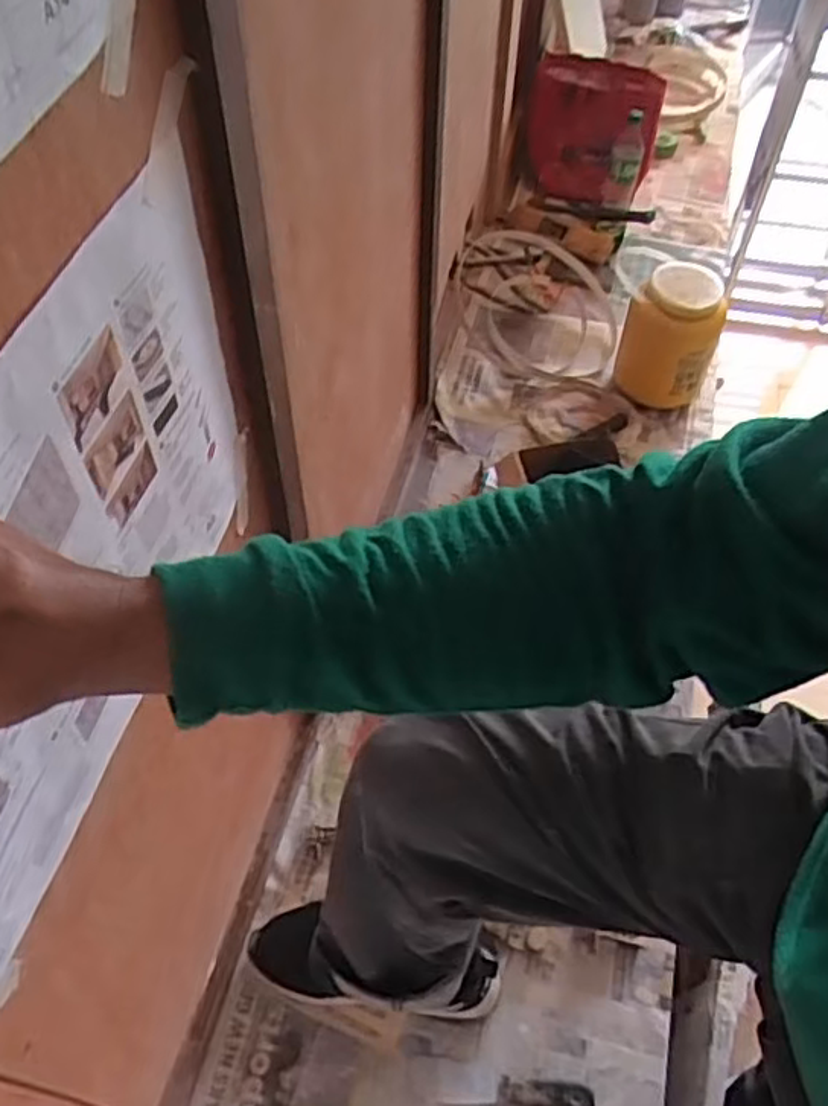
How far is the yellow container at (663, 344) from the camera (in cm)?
148.9
